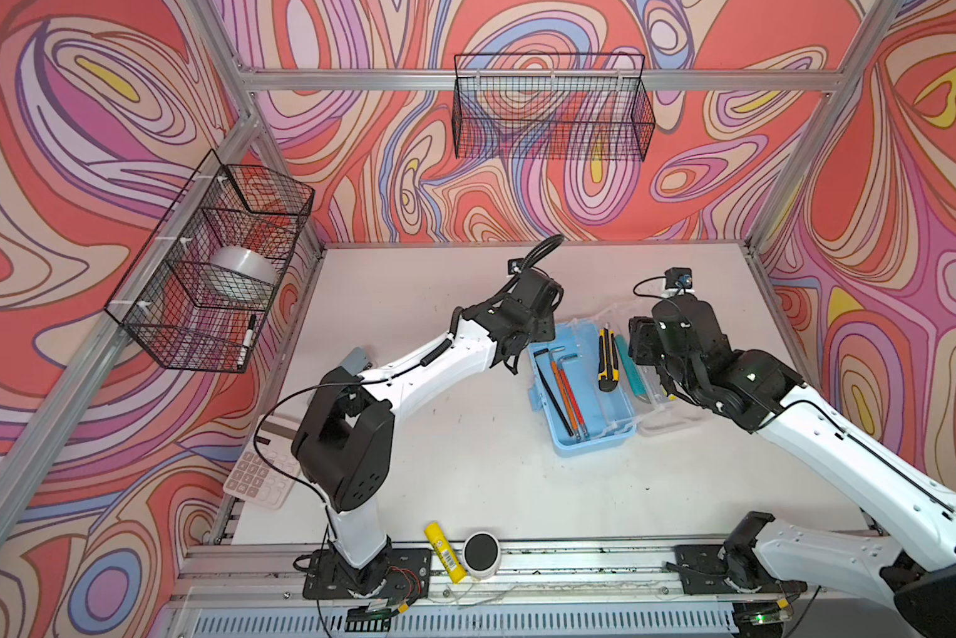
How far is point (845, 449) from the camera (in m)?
0.45
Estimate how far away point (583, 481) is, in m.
0.85
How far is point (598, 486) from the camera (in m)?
0.85
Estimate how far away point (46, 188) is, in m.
0.55
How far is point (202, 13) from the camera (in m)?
0.80
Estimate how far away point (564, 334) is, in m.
0.98
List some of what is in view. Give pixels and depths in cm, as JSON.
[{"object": "black large hex key", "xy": [538, 354], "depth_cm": 101.4}, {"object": "orange handled hex key", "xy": [579, 424], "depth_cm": 91.0}, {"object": "yellow black utility knife", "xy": [608, 378], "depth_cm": 88.1}, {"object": "grey duct tape roll", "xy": [245, 261], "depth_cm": 75.5}, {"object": "yellow glue stick", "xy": [457, 571], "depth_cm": 73.2}, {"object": "black white tape roll", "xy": [481, 550], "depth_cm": 72.4}]
